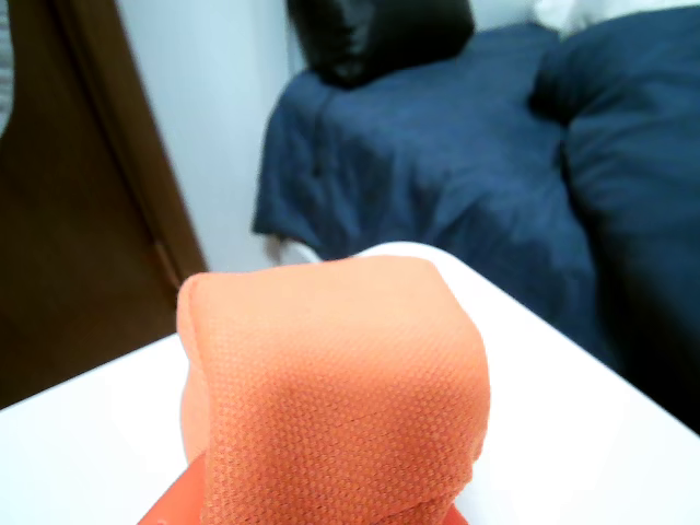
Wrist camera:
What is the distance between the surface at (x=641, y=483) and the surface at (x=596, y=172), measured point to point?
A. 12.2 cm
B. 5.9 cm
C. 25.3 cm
C. 25.3 cm
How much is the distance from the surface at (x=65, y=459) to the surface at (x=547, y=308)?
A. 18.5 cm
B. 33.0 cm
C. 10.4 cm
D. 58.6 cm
B. 33.0 cm
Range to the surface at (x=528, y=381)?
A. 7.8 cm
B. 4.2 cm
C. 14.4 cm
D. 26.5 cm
C. 14.4 cm
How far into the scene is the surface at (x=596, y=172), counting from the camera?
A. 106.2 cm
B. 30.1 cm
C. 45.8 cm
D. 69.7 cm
B. 30.1 cm
